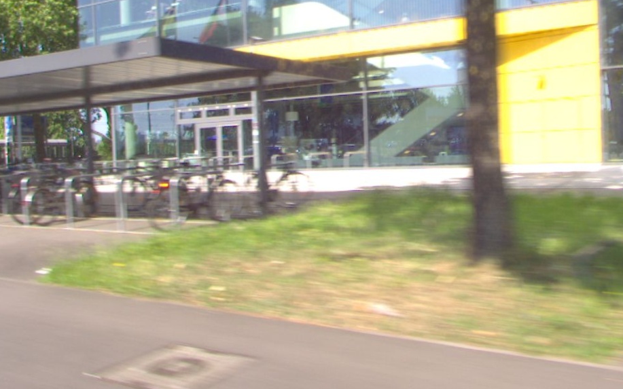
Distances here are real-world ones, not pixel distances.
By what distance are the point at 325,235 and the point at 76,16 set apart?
1689 inches

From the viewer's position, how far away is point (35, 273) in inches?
309

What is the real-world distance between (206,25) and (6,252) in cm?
3183

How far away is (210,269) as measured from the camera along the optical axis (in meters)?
7.57

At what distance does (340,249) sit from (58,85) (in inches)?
281

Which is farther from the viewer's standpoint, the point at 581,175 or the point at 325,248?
the point at 581,175

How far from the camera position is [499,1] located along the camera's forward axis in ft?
21.4

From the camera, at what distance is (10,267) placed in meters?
8.24

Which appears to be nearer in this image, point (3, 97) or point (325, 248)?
point (325, 248)

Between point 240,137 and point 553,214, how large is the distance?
856 inches

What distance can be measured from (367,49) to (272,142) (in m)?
13.4

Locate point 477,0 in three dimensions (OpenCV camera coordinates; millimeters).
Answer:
(1668, -1870, 6525)

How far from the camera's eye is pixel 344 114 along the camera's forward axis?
164 ft

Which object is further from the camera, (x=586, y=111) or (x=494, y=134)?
(x=586, y=111)

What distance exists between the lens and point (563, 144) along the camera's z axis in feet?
70.8

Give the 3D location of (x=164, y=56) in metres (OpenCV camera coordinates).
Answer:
(-1.93, -1.76, 8.84)

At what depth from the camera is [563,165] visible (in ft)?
71.1

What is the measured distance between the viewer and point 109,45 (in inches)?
368

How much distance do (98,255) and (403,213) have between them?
4854mm

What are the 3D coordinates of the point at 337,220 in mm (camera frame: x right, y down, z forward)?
(402, 363, 9827)

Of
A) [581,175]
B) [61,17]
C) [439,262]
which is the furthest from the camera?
[61,17]

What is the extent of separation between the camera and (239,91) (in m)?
14.5

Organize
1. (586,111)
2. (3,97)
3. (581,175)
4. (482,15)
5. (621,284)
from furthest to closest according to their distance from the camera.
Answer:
(586,111), (581,175), (3,97), (482,15), (621,284)
